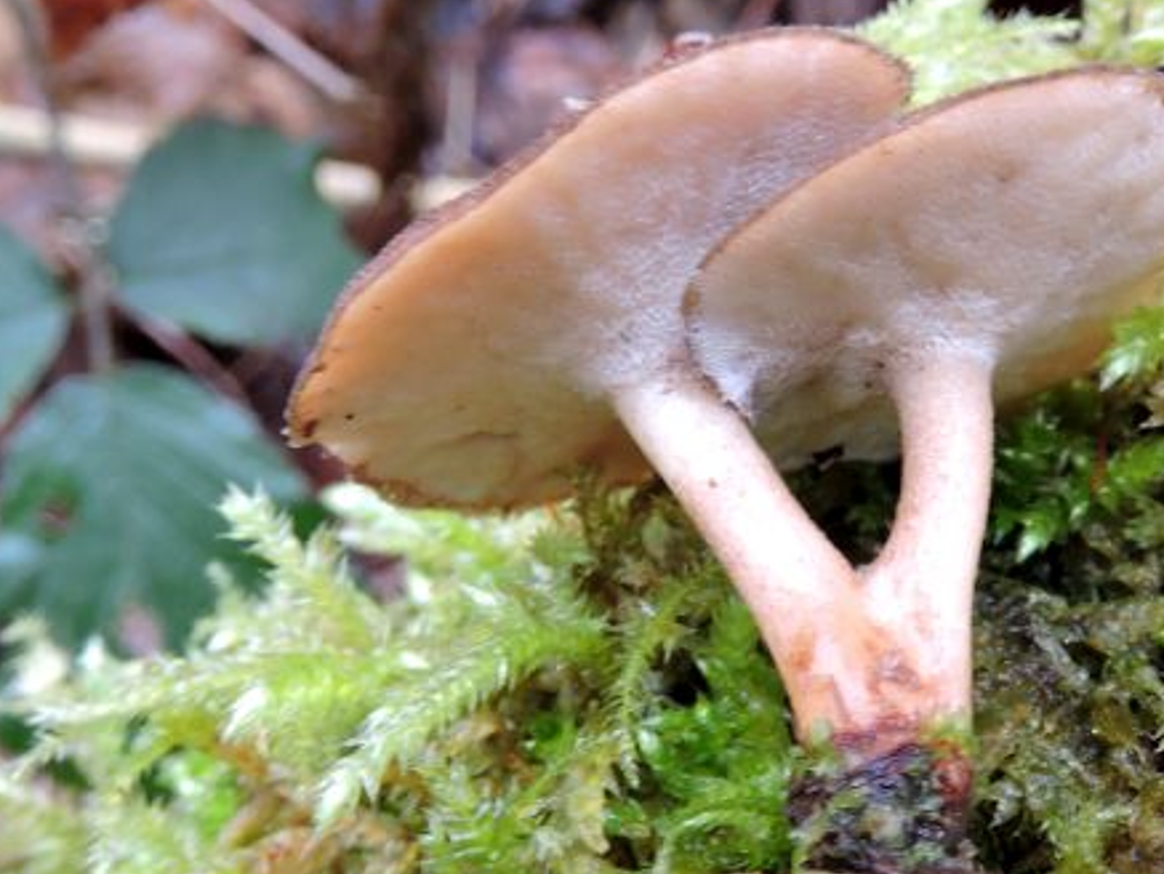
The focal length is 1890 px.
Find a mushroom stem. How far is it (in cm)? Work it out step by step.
Position in the image: (938, 518)
Edge pixels: (930, 715), (946, 350)
Apparent span = sqrt((946 - 930)^2 + (715 - 350)^2) = 365 px
True span ≈ 2.1 cm
Depth = focal length * true span / apparent span = 1890 * 2.1 / 365 = 10.9 cm
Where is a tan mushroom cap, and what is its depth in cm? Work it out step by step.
Position in the image: (576, 273)
Edge pixels: (347, 464), (853, 38)
Apparent span = sqrt((853 - 347)^2 + (464 - 38)^2) = 661 px
True span ≈ 3.7 cm
Depth = focal length * true span / apparent span = 1890 * 3.7 / 661 = 10.6 cm
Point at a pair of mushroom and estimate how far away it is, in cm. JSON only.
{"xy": [771, 358], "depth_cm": 11.4}
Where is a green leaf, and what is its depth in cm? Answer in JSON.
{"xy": [121, 502], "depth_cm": 18.8}
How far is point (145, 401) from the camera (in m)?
0.19
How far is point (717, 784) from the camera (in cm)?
10.7
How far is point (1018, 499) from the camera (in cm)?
11.9
